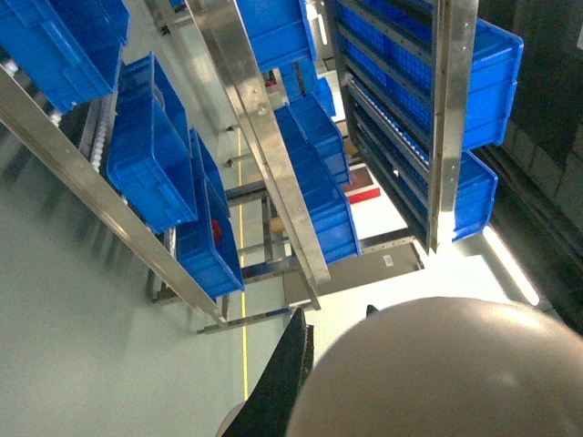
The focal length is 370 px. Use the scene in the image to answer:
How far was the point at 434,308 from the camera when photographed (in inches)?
2.90

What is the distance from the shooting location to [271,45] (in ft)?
2.577

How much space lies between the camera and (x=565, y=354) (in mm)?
61

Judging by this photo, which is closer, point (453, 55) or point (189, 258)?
point (453, 55)

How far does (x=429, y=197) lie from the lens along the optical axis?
4.569 ft

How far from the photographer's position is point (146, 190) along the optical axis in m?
1.204

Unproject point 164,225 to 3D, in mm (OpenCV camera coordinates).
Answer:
(-497, -12, 1333)

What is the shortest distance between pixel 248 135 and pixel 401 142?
799 mm

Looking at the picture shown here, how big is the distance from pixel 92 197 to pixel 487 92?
125.1 cm

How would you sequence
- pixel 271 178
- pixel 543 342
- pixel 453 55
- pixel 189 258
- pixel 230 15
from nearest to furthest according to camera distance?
1. pixel 543 342
2. pixel 230 15
3. pixel 453 55
4. pixel 271 178
5. pixel 189 258

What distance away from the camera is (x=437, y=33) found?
902 mm

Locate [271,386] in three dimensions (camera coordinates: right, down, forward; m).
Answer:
(-0.006, 0.035, 0.080)

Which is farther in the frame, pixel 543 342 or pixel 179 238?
pixel 179 238

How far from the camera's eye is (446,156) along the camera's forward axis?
1212mm

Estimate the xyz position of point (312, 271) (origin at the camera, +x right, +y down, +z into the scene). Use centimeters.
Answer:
(5.0, 18.7, 159.5)

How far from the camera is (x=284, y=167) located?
1.138 m

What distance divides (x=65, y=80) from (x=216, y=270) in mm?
904

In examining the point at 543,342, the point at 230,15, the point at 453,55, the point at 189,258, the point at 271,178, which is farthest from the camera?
the point at 189,258

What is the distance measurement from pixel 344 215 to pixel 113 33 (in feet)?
3.375

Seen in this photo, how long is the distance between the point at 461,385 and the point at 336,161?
71.06 inches

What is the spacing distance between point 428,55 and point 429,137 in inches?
11.11

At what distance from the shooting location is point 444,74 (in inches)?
39.40

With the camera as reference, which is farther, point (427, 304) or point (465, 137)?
point (465, 137)
